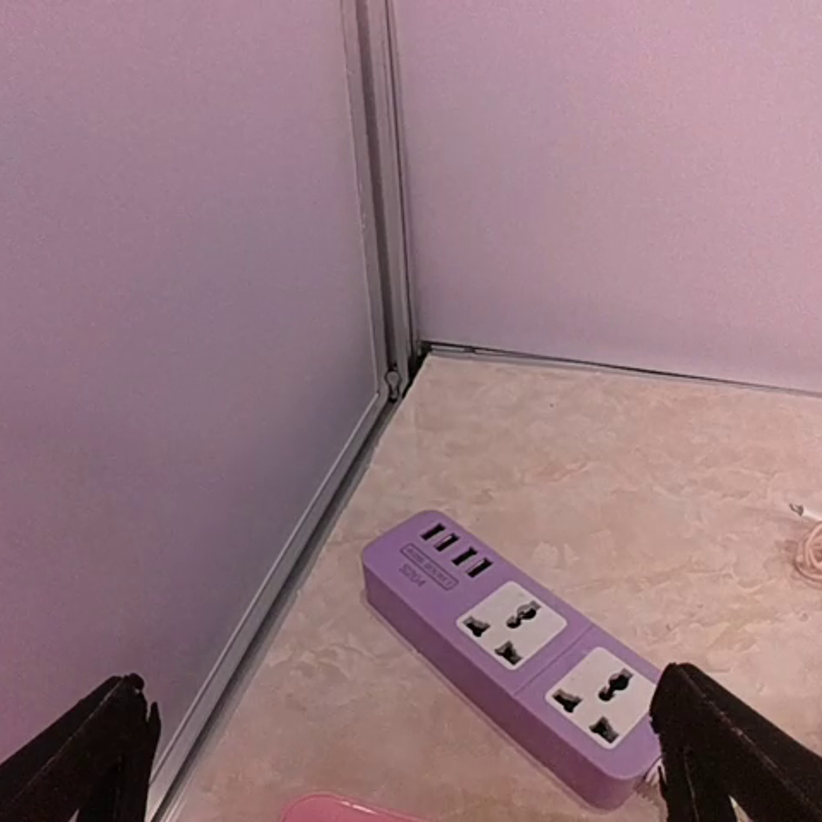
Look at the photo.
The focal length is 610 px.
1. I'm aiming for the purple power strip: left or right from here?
Right.
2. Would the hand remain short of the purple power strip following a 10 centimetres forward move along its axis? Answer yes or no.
No.
